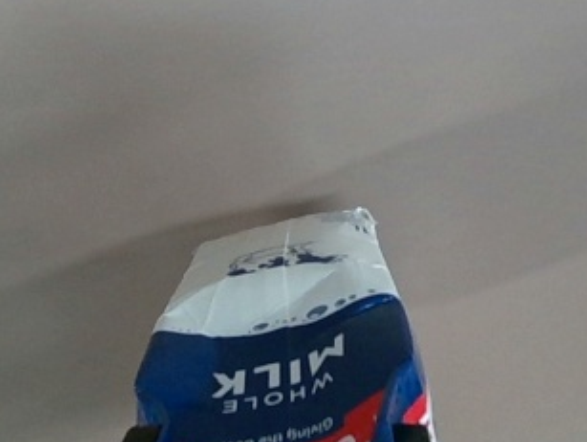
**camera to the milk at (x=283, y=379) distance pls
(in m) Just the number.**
0.158

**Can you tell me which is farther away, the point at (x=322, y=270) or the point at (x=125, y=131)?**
point at (x=125, y=131)

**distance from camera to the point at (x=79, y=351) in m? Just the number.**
0.356

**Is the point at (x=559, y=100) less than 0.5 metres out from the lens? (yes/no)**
yes

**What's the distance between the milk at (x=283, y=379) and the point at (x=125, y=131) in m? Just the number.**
0.197

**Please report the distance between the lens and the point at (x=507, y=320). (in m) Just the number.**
0.374

